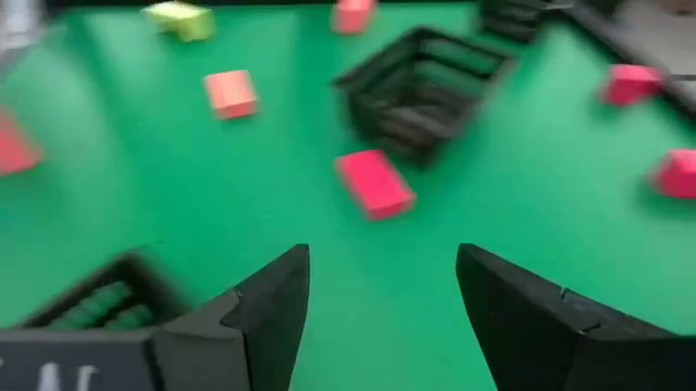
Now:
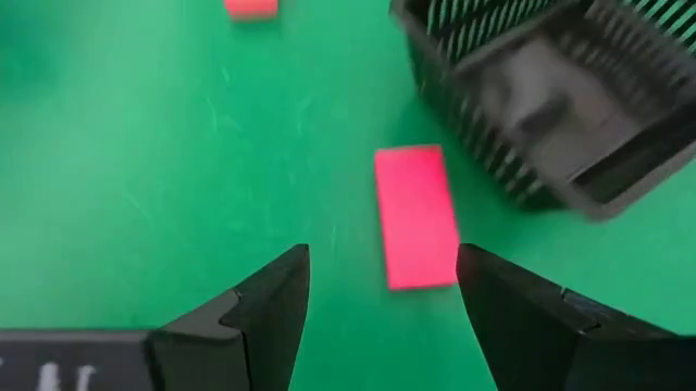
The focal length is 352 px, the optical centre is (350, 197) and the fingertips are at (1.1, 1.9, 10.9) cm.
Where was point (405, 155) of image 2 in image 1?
[358, 155]
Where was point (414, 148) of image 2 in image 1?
[363, 151]
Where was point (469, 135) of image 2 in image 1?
[393, 137]
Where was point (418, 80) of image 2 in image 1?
[353, 123]
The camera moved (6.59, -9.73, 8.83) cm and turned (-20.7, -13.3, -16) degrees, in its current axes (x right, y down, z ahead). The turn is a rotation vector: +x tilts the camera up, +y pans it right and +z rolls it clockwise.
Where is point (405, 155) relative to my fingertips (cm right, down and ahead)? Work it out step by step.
Same point in image 1: (358, 155)
Lens distortion: small
With the camera's turn undone = (358, 155) rotated by (20.7, 13.3, 16) degrees = (481, 28)
Shift in y = 28 - 155 = -127 px
Pixels from centre = 28 - 197 = -169 px
Depth = (focal length · move down - pixels from centre · move ahead) / shift = (352 · (-9.73) - (-169) · 8.83) / (-127) = (-3424.96 - (-1492.27)) / (-127) = -1932.69 / (-127) = 15.2 cm
Right of the camera = (x - centre x) · depth / focal length = (405 - 350) · 15.2 / 352 = 2.4 cm
Down from the camera = (y - centre y) · depth / focal length = (155 - 197) · 15.2 / 352 = -1.8 cm
From the fingertips = (right, down, depth) - fingertips = (2.4, -1.8, 15.2) - (1.1, 1.9, 10.9) = (1.3, -3.7, 4.3) cm
Between the fingers? no
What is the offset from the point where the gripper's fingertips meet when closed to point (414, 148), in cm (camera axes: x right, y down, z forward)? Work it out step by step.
Same point in image 1: (363, 151)
Lens distortion: small
With the camera's turn undone = (363, 151) rotated by (20.7, 13.3, 16) degrees = (488, 24)
Shift in y = 24 - 148 = -124 px
Pixels from centre = 24 - 197 = -173 px
Depth = (focal length · move down - pixels from centre · move ahead) / shift = (352 · (-9.73) - (-173) · 8.83) / (-124) = (-3424.96 - (-1527.59)) / (-124) = -1897.37 / (-124) = 15.3 cm
Right of the camera = (x - centre x) · depth / focal length = (414 - 350) · 15.3 / 352 = 2.8 cm
Down from the camera = (y - centre y) · depth / focal length = (148 - 197) · 15.3 / 352 = -2.1 cm
From the fingertips = (right, down, depth) - fingertips = (2.8, -2.1, 15.3) - (1.1, 1.9, 10.9) = (1.7, -4.0, 4.4) cm
Between the fingers? no
